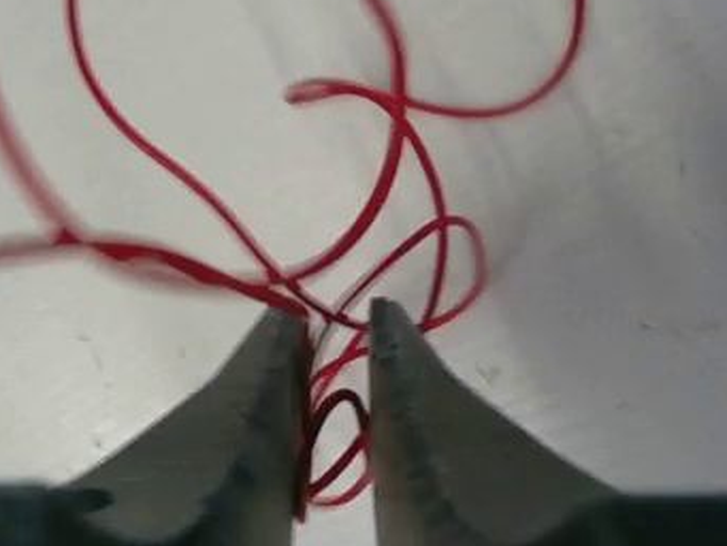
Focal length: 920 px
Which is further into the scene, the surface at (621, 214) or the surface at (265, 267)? surface at (265, 267)
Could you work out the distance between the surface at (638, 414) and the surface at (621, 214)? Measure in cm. 4
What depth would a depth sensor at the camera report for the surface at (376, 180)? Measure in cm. 20
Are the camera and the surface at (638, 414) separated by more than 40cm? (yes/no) No.
